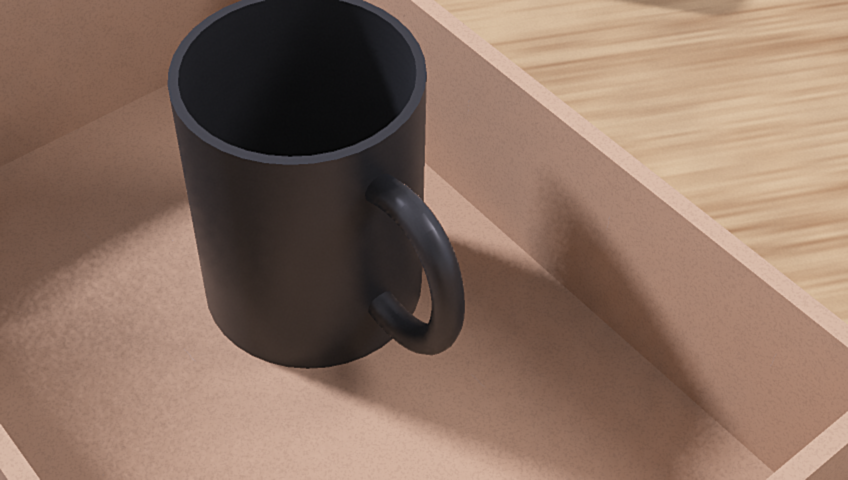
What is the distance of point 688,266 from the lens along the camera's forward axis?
1.269ft

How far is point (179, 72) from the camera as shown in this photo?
379 mm

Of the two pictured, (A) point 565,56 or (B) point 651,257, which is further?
(A) point 565,56

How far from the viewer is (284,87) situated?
42.8 cm

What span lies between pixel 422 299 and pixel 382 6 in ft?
0.344

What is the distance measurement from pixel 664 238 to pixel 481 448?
8.8 centimetres

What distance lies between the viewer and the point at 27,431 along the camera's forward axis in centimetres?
41.0

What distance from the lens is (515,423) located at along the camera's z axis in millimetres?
414

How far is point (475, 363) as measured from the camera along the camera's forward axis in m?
0.429

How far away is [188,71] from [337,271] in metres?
0.075

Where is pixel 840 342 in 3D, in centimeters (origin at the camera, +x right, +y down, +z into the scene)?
(11.2, 2.8, 34.8)

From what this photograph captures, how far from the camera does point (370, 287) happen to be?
405 millimetres

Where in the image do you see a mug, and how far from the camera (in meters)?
[320, 217], 0.371 meters

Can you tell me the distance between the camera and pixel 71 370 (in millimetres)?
425

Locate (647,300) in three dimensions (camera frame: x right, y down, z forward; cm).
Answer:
(7.2, 1.9, 41.4)

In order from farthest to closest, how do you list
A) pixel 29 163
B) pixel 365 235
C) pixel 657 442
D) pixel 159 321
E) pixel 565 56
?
pixel 565 56, pixel 29 163, pixel 159 321, pixel 657 442, pixel 365 235

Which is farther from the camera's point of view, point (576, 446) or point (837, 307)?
point (837, 307)

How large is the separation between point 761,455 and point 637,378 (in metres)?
0.047
